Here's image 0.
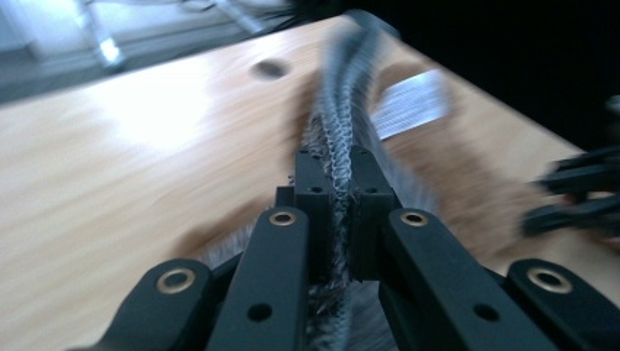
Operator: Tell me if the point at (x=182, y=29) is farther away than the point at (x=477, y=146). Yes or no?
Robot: Yes
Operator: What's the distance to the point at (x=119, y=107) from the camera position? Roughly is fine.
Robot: 369 mm
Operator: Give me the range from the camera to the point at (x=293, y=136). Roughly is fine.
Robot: 375 mm
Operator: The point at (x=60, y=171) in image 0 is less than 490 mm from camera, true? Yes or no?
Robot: Yes
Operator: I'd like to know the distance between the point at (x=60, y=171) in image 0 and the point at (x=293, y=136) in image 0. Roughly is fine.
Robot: 236 mm
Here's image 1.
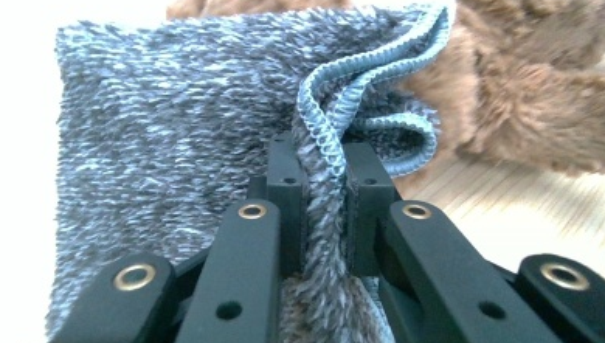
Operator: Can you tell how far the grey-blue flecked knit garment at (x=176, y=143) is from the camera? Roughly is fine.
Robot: 121 mm
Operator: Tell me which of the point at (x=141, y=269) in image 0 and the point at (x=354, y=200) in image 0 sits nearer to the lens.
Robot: The point at (x=354, y=200) in image 0
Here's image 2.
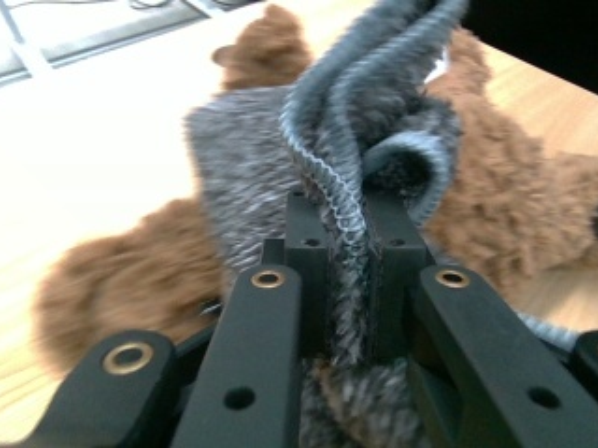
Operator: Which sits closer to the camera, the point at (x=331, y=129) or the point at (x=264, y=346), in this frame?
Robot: The point at (x=264, y=346)
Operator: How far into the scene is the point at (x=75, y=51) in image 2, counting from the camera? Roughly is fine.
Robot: 1577 mm
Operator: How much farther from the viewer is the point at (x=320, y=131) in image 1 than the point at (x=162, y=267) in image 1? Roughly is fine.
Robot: 34 mm
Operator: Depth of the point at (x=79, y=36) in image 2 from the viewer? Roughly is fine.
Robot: 1648 mm
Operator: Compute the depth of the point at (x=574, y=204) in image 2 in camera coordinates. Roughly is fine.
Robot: 219 mm
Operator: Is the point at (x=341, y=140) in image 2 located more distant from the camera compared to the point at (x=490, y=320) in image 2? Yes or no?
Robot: Yes
